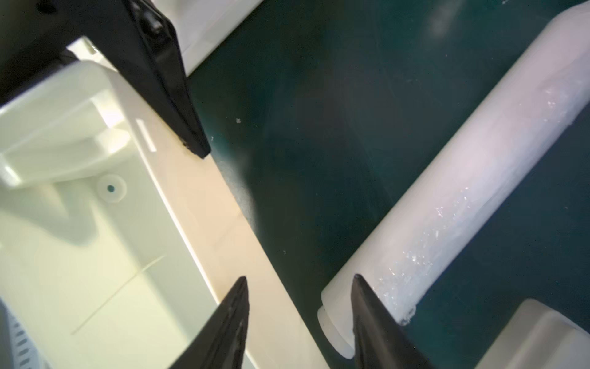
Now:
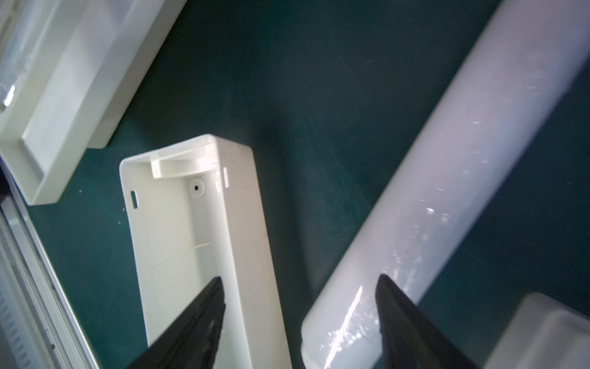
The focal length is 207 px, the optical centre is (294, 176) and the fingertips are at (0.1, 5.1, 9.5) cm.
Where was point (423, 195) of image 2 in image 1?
[437, 203]
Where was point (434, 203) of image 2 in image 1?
[445, 210]
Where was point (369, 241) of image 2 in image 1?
[386, 234]
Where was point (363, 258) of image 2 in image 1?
[380, 248]
